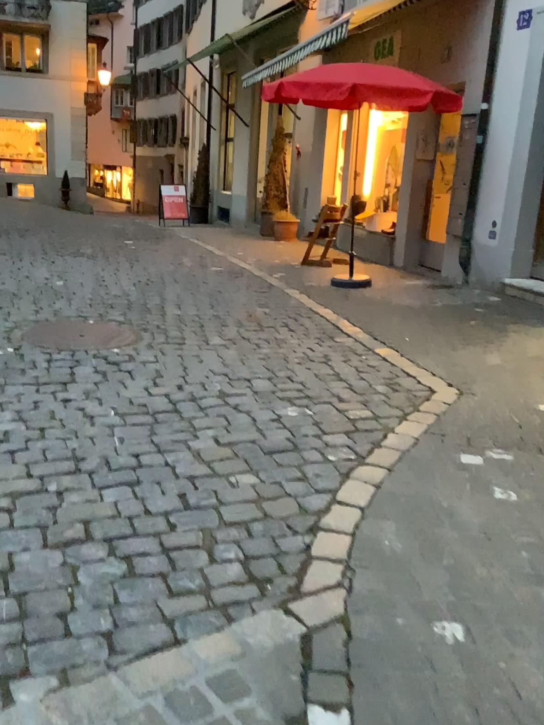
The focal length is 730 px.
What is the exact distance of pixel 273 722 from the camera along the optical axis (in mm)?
1771

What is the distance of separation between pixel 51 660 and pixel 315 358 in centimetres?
306

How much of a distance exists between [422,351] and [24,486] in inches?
117

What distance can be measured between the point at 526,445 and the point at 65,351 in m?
2.72

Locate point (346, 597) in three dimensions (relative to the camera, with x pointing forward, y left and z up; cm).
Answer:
(228, -23, -73)

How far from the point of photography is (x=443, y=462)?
3.31 m

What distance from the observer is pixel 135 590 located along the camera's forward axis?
7.44ft

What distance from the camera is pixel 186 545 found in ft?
8.34

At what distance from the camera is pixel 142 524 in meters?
2.65

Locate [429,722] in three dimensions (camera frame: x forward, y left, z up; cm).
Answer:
(179, -38, -87)

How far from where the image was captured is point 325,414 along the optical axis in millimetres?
3842

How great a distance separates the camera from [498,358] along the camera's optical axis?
4.84 metres

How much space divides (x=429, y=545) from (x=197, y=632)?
931mm

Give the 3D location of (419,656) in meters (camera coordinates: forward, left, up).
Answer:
(2.02, -0.40, -0.81)

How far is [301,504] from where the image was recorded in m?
2.89

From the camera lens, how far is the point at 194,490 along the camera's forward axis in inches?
116

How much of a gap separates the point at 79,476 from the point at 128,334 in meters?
2.10
